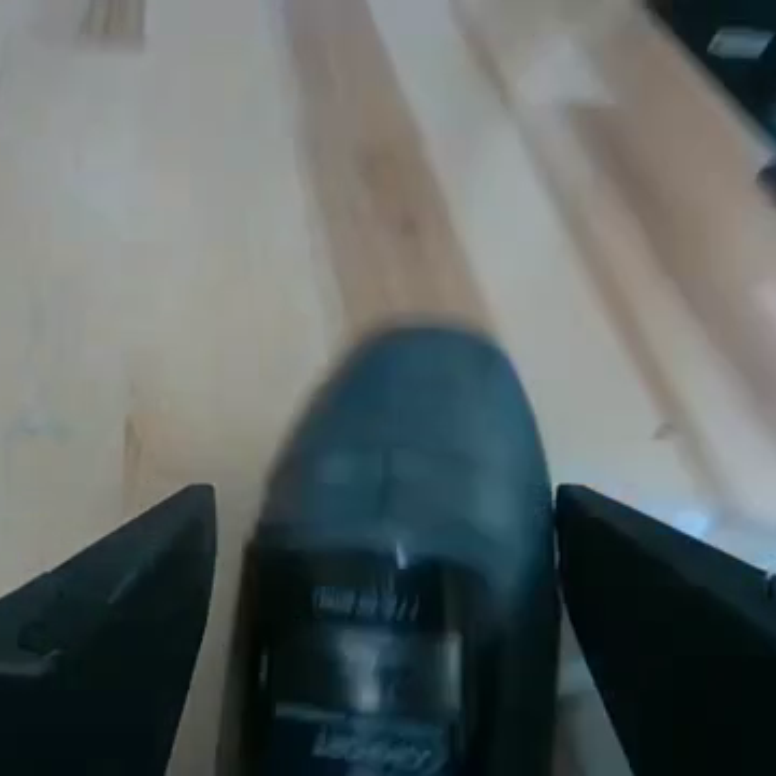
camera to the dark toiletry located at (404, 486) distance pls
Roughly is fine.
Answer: 9 cm
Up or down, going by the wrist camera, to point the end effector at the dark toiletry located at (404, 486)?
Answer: up
